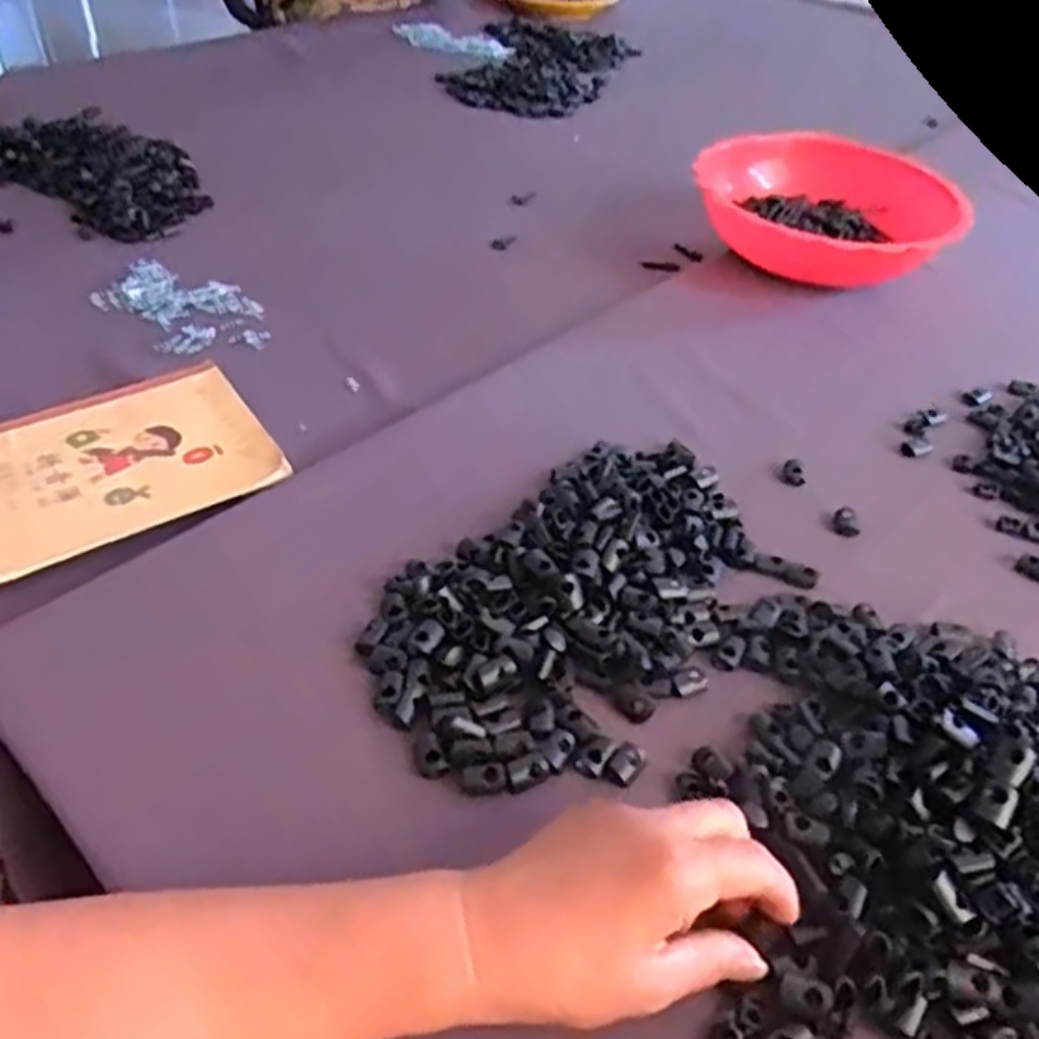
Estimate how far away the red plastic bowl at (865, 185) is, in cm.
81.8
